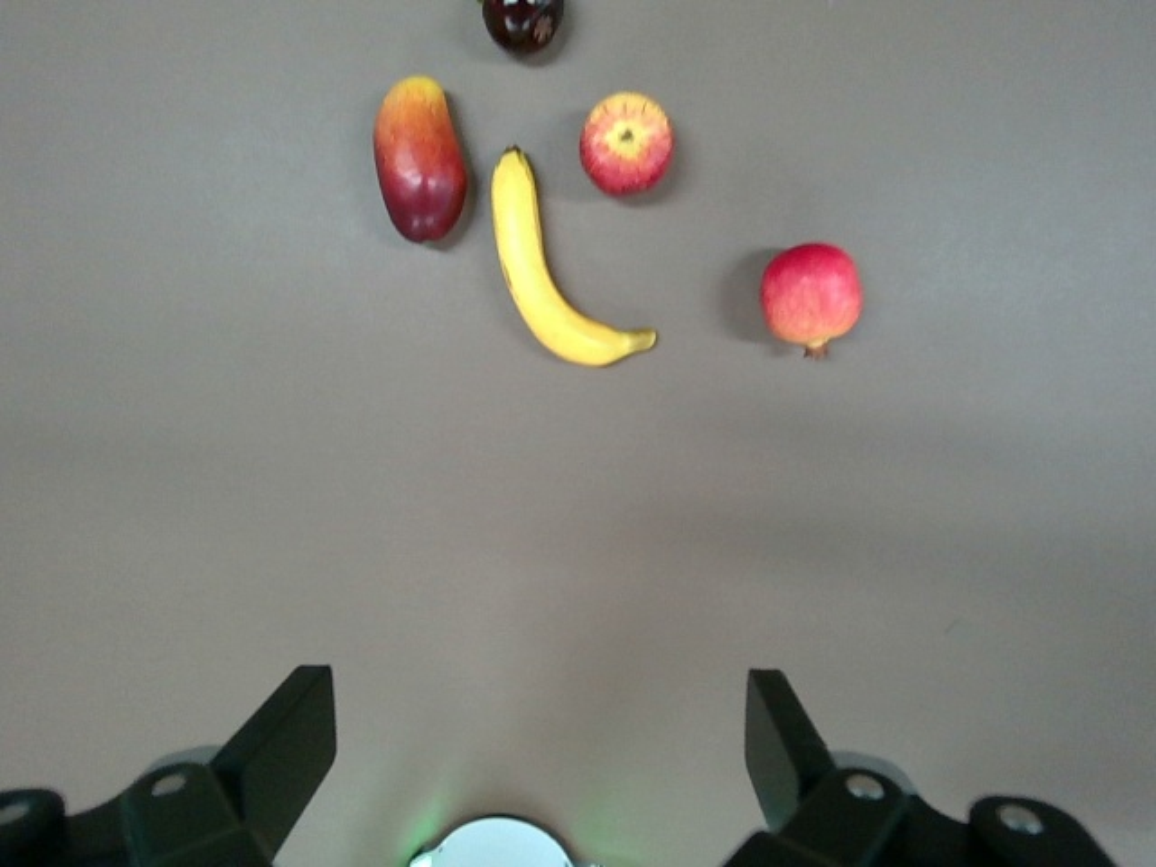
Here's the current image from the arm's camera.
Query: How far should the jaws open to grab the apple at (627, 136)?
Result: 67 millimetres
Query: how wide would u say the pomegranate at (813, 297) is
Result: 77 millimetres
